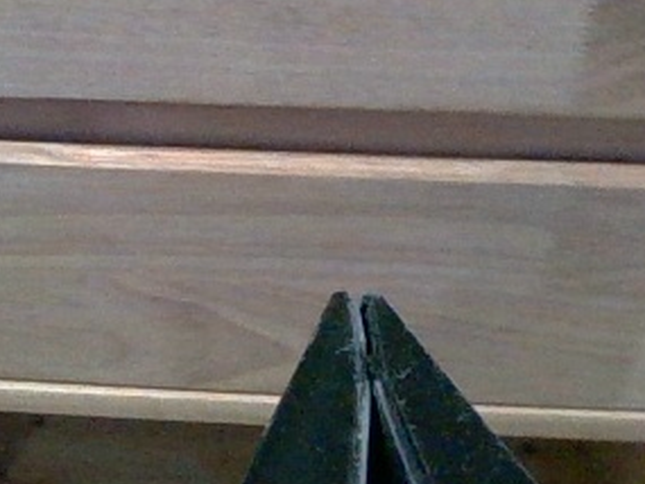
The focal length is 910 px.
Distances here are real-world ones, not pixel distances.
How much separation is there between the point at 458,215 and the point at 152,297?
0.448ft

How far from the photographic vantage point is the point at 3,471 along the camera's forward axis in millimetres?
798

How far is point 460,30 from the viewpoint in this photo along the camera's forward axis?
31.4cm

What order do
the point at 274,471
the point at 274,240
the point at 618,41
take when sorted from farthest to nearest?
1. the point at 274,240
2. the point at 618,41
3. the point at 274,471

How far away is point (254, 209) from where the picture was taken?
1.195 feet

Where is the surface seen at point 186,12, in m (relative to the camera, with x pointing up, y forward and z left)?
(0.081, 0.309, 0.048)

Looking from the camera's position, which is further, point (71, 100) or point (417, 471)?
point (71, 100)

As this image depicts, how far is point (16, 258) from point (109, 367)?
0.073 m

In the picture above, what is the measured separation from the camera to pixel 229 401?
43.5cm

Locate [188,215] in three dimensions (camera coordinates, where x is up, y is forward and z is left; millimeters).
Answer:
(11, 367, 55)

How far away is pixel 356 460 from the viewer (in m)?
0.075

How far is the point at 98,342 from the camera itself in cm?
41.5

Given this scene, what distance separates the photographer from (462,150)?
359 millimetres

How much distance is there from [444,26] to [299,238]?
4.29 inches

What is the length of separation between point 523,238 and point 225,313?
13.2cm

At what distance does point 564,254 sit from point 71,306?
0.212 m

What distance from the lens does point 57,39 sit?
0.317 meters

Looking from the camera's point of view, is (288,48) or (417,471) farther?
(288,48)

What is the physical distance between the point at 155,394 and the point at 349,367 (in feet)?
1.189

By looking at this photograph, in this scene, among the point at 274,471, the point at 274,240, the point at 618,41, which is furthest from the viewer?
the point at 274,240

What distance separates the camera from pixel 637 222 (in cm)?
36.6

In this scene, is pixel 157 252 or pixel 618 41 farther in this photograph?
pixel 157 252

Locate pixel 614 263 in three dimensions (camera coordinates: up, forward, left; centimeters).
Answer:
(-0.8, 38.0, -11.9)
